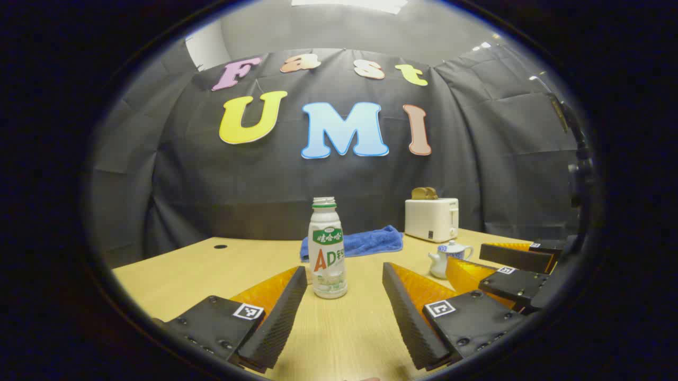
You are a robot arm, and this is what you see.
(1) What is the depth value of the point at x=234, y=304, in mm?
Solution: The camera is 62 mm from the point at x=234, y=304.
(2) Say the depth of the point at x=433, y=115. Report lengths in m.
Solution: 0.738 m.
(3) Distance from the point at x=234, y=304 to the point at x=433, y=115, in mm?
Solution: About 1046 mm.
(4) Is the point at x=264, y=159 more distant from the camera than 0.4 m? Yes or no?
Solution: yes
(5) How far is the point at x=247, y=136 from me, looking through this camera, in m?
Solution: Somewhere near 0.664 m.
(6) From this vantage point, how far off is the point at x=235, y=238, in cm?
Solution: 65.1 cm, roughly.
